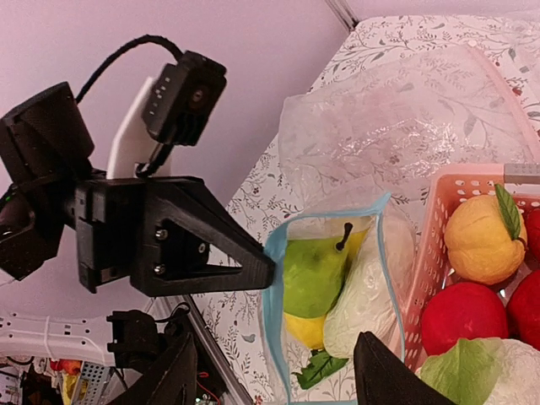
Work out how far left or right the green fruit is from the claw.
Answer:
right by 2.9 cm
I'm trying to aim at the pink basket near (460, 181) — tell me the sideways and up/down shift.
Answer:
right by 16.3 cm, then up by 1.2 cm
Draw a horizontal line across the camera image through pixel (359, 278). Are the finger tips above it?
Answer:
no
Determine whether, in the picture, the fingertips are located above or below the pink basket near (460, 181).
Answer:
below
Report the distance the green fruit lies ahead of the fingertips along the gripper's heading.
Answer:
9.1 cm
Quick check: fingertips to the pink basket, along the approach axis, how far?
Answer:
13.6 cm
